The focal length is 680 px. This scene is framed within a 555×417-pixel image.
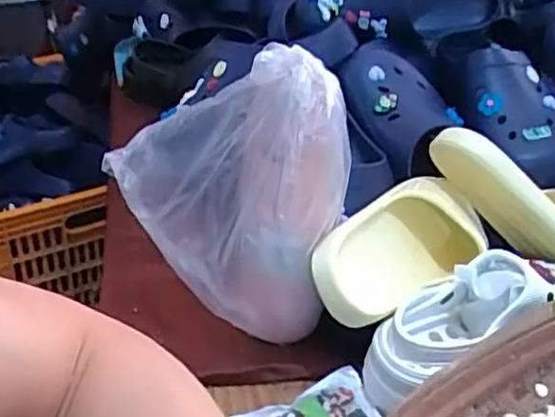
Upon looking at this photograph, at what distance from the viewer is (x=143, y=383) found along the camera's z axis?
0.265 metres

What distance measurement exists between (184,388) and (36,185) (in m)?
1.204

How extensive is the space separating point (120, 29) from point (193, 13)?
9.20 inches

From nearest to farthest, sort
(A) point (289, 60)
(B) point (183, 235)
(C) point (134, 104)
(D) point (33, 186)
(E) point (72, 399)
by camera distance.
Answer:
1. (E) point (72, 399)
2. (A) point (289, 60)
3. (B) point (183, 235)
4. (C) point (134, 104)
5. (D) point (33, 186)

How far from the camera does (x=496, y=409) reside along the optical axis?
512mm

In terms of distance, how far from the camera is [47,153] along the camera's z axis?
140.5 cm

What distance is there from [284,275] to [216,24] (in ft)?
1.916

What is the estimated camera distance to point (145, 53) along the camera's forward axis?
3.453 feet

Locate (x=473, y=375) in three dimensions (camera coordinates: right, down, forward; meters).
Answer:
(0.138, 0.118, 0.477)

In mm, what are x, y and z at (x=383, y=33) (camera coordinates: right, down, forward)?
(137, -225, 870)

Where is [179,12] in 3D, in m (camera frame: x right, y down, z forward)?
(-0.156, -0.312, 1.083)

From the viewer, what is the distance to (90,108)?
4.765ft

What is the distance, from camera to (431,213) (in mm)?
668

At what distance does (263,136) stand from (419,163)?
0.209 meters

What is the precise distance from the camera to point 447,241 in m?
0.693

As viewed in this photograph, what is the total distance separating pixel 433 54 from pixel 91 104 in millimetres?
804

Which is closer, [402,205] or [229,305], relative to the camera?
[229,305]

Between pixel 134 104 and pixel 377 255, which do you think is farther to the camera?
pixel 134 104

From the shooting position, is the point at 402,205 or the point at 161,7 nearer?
the point at 402,205

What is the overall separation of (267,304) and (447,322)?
0.161 meters

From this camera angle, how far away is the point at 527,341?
50.7 centimetres

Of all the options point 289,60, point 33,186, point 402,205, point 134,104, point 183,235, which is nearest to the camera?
point 289,60

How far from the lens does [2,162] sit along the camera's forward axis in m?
1.410
